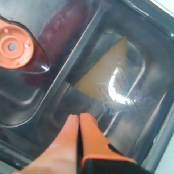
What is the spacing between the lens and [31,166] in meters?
0.065

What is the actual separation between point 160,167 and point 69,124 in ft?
0.467

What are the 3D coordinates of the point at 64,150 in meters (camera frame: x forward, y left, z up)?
(0.077, 0.010, -0.026)

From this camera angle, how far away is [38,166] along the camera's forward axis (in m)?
0.065

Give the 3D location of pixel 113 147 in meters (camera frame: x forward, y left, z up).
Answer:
(0.079, -0.011, -0.026)

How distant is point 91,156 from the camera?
0.235ft

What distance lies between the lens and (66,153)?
7.4 cm

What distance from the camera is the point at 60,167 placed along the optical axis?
0.209ft

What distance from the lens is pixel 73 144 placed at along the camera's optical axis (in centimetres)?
8.1

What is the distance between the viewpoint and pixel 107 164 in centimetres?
6.6

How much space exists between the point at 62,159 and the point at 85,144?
1.5 cm

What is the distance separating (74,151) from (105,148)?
1.4cm

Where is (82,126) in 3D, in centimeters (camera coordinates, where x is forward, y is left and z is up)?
(9.8, 0.3, -2.1)

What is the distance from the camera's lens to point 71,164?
0.066 meters

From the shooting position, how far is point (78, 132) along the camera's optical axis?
0.315 feet
